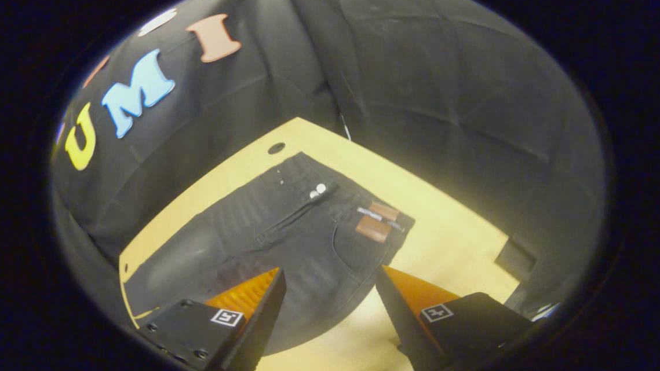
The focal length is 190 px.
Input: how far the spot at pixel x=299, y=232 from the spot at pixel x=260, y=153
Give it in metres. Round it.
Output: Looks like 0.39 m.
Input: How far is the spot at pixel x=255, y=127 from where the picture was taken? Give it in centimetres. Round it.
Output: 79 cm from the camera.
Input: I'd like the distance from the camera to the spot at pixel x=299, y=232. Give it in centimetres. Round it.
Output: I'd estimate 27 cm.
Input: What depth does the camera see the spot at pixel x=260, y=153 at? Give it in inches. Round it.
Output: Approximately 22 in.
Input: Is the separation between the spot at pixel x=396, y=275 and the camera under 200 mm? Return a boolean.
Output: true
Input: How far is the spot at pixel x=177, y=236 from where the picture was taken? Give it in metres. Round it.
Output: Somewhere near 0.38 m.
